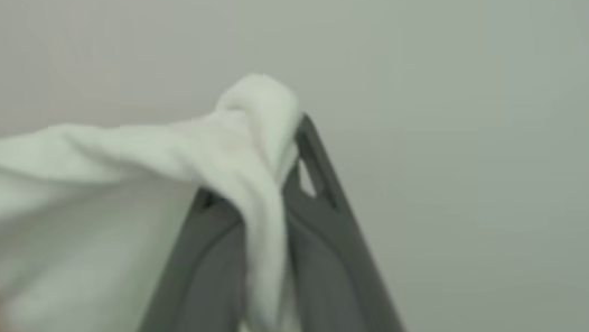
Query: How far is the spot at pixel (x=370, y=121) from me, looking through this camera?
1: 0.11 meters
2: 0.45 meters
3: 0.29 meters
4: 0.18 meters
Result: 3: 0.29 meters
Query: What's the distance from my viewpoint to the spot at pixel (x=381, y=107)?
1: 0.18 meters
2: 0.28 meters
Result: 2: 0.28 meters
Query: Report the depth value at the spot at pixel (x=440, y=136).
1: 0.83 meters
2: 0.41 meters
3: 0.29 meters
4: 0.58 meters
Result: 3: 0.29 meters
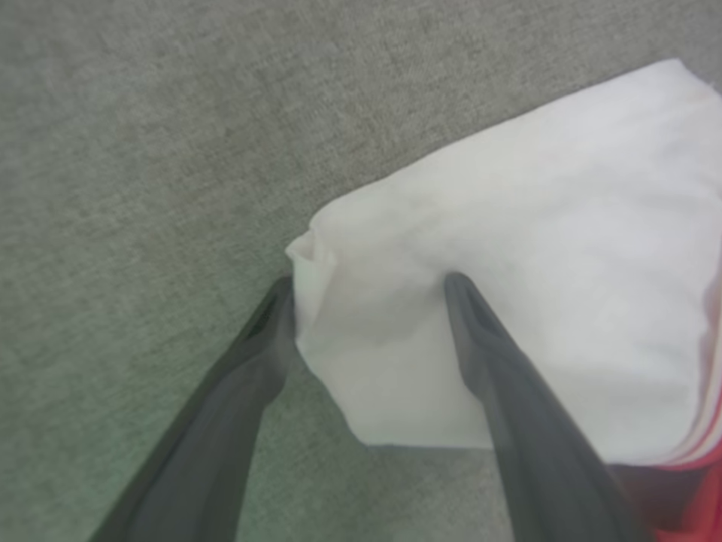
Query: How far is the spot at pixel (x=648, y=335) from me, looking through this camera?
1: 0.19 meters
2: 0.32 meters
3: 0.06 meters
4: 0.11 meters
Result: 4: 0.11 meters
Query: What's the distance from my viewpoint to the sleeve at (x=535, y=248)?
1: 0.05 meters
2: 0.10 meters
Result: 2: 0.10 meters
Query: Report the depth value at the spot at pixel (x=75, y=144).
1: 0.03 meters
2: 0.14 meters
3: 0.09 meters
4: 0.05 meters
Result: 3: 0.09 meters
